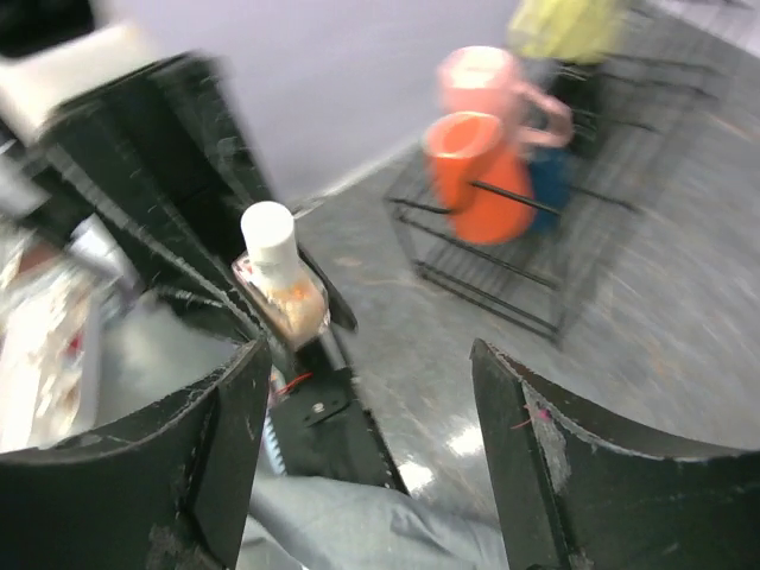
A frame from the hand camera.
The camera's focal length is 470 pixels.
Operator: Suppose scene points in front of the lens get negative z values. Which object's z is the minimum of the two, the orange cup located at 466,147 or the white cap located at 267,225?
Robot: The orange cup.
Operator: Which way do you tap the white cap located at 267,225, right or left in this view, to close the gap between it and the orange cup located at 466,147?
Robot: Right.
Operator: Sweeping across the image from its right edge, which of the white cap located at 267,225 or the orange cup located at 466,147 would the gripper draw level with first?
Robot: The orange cup.
